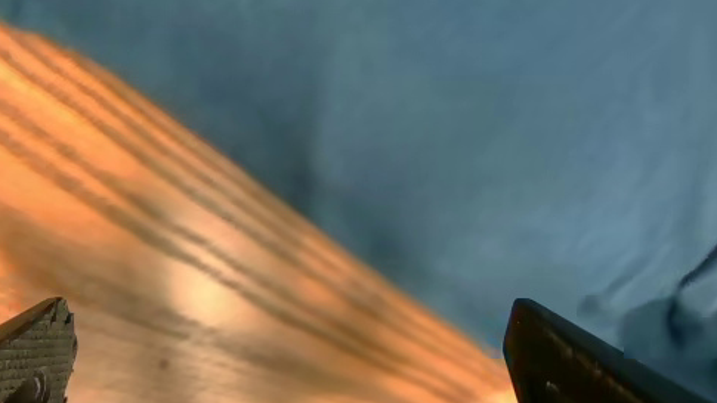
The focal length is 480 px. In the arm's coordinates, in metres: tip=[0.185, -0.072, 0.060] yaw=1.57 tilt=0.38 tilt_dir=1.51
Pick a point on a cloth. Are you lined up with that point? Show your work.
Cloth: pixel (461, 55)
Spot straight below the gripper: (206, 157)
Error right in the picture ≈ 0.095 m
Error up in the picture ≈ 0.025 m
Picture right, in the arm's axes = (cos(yaw), sin(yaw)) = (cos(1.57), sin(1.57)) = (0.001, 1.000)
Picture up, in the arm's axes = (-sin(yaw), cos(yaw)) = (-1.000, 0.001)
Move = error right * picture right + error up * picture up = 0.095 * (0.001, 1.000) + 0.025 * (-1.000, 0.001) = (-0.025, 0.095) m
Goal = tip + move = (0.185, -0.072) + (-0.025, 0.095) = (0.160, 0.023) m
Length of the move = sqrt((-0.025)^2 + 0.095^2) = 0.098 m
Lined up (within 0.02 m)? 0.098 >= 0.02, so no
